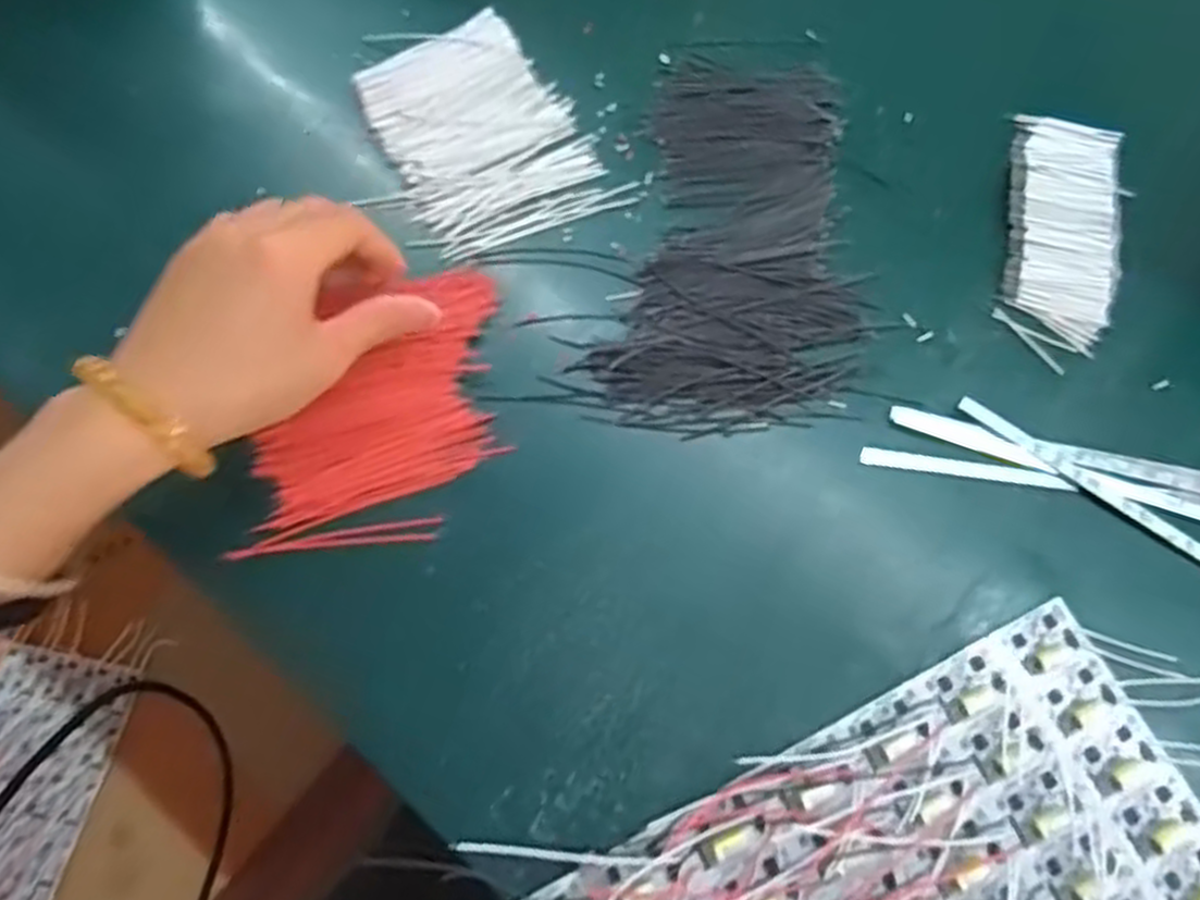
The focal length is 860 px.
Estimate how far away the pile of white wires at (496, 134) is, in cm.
42.0
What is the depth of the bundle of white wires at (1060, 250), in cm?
40.6
